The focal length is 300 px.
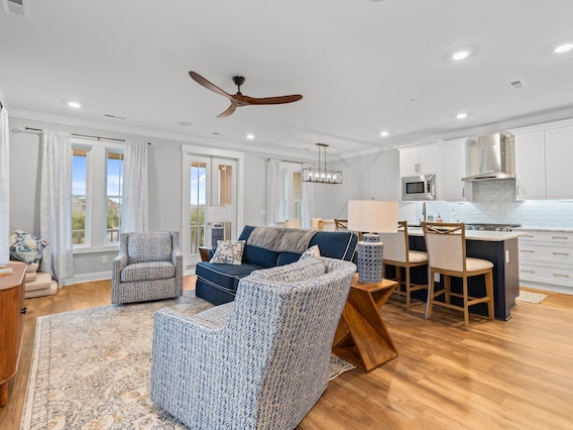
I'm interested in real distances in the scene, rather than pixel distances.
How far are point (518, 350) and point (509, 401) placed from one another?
89 centimetres

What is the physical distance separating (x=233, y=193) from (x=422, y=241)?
13.0ft

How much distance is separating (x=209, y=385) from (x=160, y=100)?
3734 millimetres

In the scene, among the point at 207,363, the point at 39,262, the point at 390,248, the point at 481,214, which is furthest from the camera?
the point at 481,214

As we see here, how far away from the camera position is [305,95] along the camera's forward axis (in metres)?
3.87

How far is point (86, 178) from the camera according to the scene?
197 inches

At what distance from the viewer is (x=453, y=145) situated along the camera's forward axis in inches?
219

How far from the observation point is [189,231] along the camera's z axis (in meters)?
5.91

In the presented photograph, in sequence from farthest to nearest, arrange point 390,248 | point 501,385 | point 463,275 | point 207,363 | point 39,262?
point 39,262, point 390,248, point 463,275, point 501,385, point 207,363

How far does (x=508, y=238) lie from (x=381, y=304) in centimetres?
198

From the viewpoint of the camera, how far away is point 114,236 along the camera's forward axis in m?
5.28

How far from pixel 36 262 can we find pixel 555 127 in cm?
783

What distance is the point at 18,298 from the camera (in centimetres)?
196

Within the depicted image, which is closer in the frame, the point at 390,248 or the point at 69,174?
the point at 390,248

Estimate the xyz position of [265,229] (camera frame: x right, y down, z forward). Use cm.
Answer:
(-29, 20, 411)

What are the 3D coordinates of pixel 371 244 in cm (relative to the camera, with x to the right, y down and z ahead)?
(68, 24, 243)

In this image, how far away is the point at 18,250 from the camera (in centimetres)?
409

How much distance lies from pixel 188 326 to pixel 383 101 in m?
3.82

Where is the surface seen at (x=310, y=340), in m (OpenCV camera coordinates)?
(0.11, 0.61, 1.47)

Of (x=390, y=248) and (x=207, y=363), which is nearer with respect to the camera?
(x=207, y=363)

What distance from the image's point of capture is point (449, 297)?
351cm

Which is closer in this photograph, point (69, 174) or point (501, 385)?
point (501, 385)

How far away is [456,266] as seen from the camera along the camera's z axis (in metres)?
3.15
